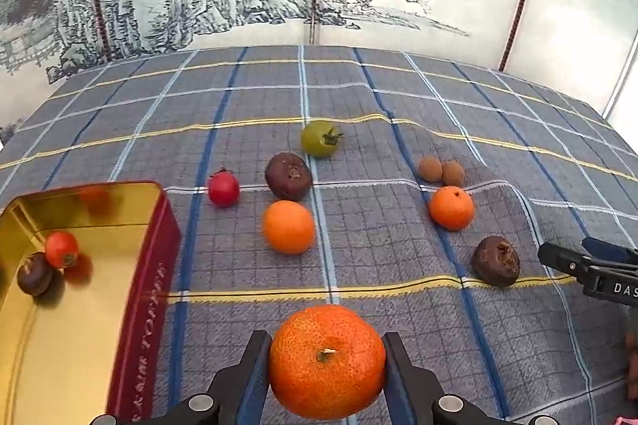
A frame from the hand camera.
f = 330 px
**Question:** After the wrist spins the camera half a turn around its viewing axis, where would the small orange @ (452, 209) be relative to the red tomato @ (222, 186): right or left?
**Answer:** left

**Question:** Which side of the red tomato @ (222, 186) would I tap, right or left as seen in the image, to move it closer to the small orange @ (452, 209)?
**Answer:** left

